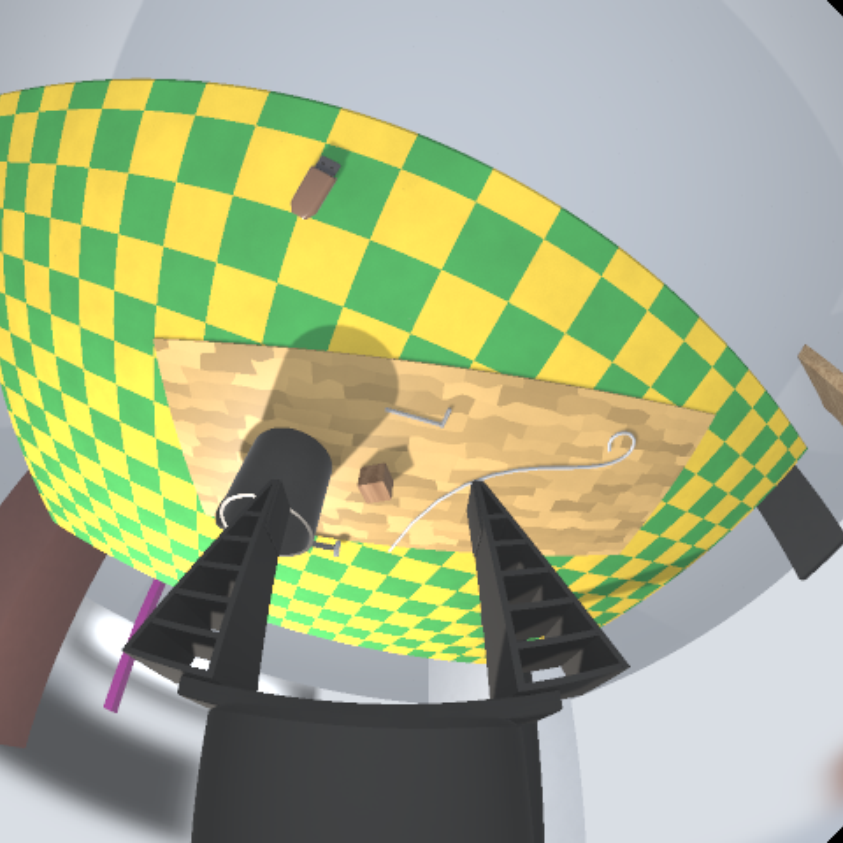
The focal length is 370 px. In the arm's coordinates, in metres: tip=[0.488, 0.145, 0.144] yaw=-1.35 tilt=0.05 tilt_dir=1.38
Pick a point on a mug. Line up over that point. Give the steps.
Mug: pixel (299, 478)
Where the gripper would land: (399, 334)
Gap right in the picture ≈ -0.075 m
Gap up in the picture ≈ -0.094 m
Picture right, in the arm's axes = (cos(yaw), sin(yaw)) = (cos(-1.35), sin(-1.35)) = (0.219, -0.976)
Picture up, in the arm's axes = (-sin(yaw), cos(yaw)) = (0.976, 0.219)
Move = gap right × picture right + gap up × picture up = -0.075 × (0.219, -0.976) + (-0.094) × (0.976, 0.219) = (-0.108, 0.053) m
Target = tip + move = (0.488, 0.145) + (-0.108, 0.053) = (0.380, 0.198) m
Distance to move = √((-0.108)² + 0.053²) = 0.120 m
Already lined up (within 0.02 m)? 0.120 ≥ 0.02, so no
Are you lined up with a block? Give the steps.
Block: pixel (374, 483)
Where the gripper would land: (399, 334)
Gap right in the picture ≈ -0.021 m
Gap up in the picture ≈ -0.122 m
Picture right, in the arm's axes = (cos(yaw), sin(yaw)) = (cos(-1.35), sin(-1.35)) = (0.219, -0.976)
Picture up, in the arm's axes = (-sin(yaw), cos(yaw)) = (0.976, 0.219)
Move = gap right × picture right + gap up × picture up = -0.021 × (0.219, -0.976) + (-0.122) × (0.976, 0.219) = (-0.124, -0.006) m
Target = tip + move = (0.488, 0.145) + (-0.124, -0.006) = (0.364, 0.139) m
Distance to move = √((-0.124)² + (-0.006)²) = 0.124 m
Lined up (within 0.02 m)? 0.124 ≥ 0.02, so no
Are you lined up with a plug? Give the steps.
Plug: pixel (315, 188)
Where the gripper would land: (399, 334)
Gap right in the picture ≈ -0.051 m
Gap up in the picture ≈ 0.104 m
Picture right, in the arm's axes = (cos(yaw), sin(yaw)) = (cos(-1.35), sin(-1.35)) = (0.219, -0.976)
Picture up, in the arm's axes = (-sin(yaw), cos(yaw)) = (0.976, 0.219)
Move = gap right × picture right + gap up × picture up = -0.051 × (0.219, -0.976) + 0.104 × (0.976, 0.219) = (0.090, 0.073) m
Target = tip + move = (0.488, 0.145) + (0.090, 0.073) = (0.578, 0.218) m
Distance to move = √(0.090² + 0.073²) = 0.116 m
Lined up (within 0.02 m)? 0.116 ≥ 0.02, so no
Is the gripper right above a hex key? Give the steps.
Hex key: pixel (422, 418)
Where the gripper would land: (399, 334)
Gap right in the picture ≈ 0.017 m
Gap up in the picture ≈ -0.069 m
Picture right, in the arm's axes = (cos(yaw), sin(yaw)) = (cos(-1.35), sin(-1.35)) = (0.219, -0.976)
Picture up, in the arm's axes = (-sin(yaw), cos(yaw)) = (0.976, 0.219)
Move = gap right × picture right + gap up × picture up = 0.017 × (0.219, -0.976) + (-0.069) × (0.976, 0.219) = (-0.064, -0.032) m
Target = tip + move = (0.488, 0.145) + (-0.064, -0.032) = (0.424, 0.113) m
Distance to move = √((-0.064)² + (-0.032)²) = 0.072 m
Lined up (within 0.02 m)? 0.072 ≥ 0.02, so no
